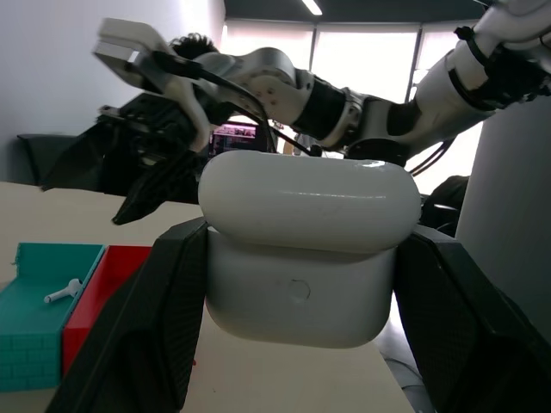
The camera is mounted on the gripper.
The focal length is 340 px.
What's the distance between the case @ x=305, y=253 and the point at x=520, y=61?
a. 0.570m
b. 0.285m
b.

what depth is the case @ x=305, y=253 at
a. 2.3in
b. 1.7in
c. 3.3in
c.

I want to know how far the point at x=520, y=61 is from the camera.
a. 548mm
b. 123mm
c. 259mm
c.

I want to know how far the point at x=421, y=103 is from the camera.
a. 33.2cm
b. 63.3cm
a.

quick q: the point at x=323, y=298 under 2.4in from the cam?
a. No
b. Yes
a.

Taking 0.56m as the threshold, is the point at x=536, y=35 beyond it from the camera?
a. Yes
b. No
b.

